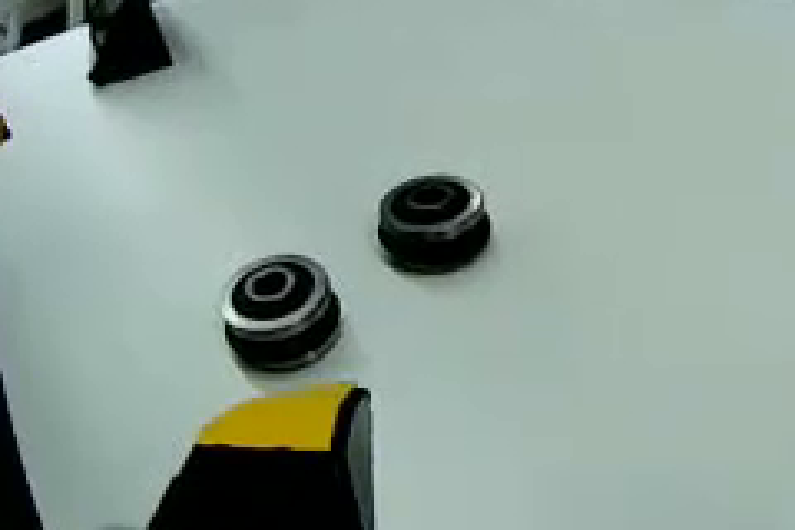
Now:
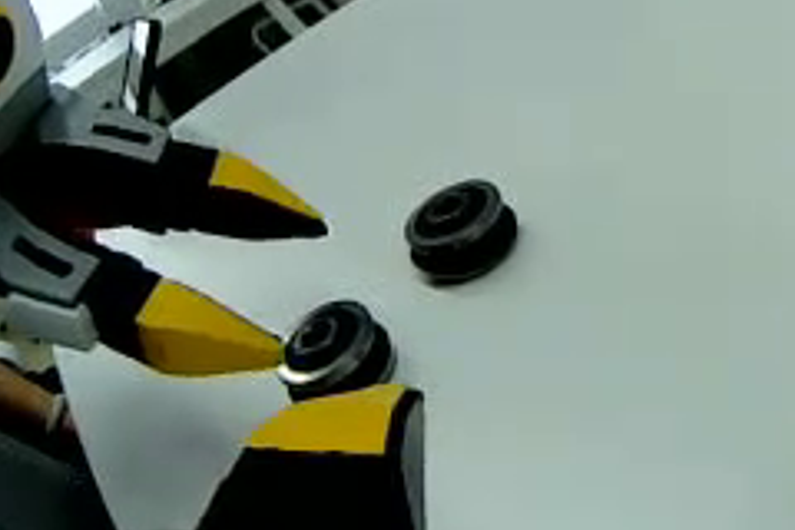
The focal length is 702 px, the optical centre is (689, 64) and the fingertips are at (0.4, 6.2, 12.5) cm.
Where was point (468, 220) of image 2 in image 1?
[447, 216]
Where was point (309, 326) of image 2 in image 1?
[263, 272]
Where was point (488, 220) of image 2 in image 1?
[467, 222]
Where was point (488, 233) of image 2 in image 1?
[463, 234]
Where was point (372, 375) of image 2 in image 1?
[320, 339]
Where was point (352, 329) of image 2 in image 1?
[307, 289]
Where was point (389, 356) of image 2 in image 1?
[338, 326]
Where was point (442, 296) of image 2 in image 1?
[402, 281]
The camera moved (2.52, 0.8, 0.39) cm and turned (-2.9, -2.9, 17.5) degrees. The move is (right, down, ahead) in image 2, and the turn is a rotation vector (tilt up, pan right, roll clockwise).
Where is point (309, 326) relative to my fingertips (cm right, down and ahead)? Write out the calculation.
In image 1: (263, 272)
Lens distortion: too large to triangulate
Estimated depth ≈ 20.6 cm
Right of the camera ≈ -13.2 cm
Down from the camera ≈ 9.1 cm
Offset = (right, down, depth) - fingertips = (-13.2, 9.1, 20.6) - (0.4, 6.2, 12.5) = (-13.6, 2.9, 8.1) cm
Would the fingertips close on that exact spot? no
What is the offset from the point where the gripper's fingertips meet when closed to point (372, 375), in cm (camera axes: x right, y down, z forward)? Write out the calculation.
In image 1: (320, 339)
Lens distortion: too large to triangulate
Estimated depth ≈ 19.5 cm
Right of the camera ≈ -10.3 cm
Down from the camera ≈ 10.1 cm
Offset = (right, down, depth) - fingertips = (-10.3, 10.1, 19.5) - (0.4, 6.2, 12.5) = (-10.7, 3.9, 7.0) cm
Would the fingertips close on that exact spot? no
